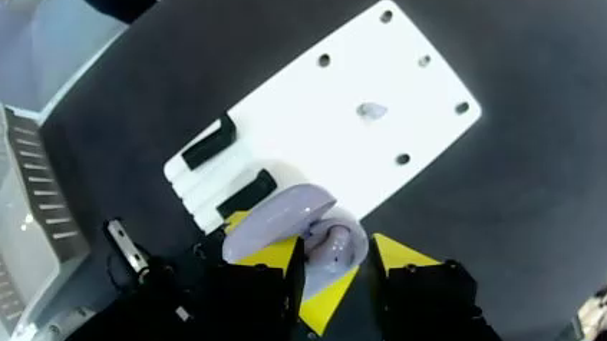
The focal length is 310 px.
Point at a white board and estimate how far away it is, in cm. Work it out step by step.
Pixel: (369, 106)
Endpoints: (273, 77), (372, 210)
Size in the image = sqrt((372 - 273)**2 + (210 - 77)**2) = 166 px
True size ~ 15.8 cm
Distance = focal length * true size / size in the image = 310 * 15.8 / 166 = 29.5 cm
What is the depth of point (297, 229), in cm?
9.9
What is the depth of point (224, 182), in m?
0.270
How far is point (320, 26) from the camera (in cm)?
30.0
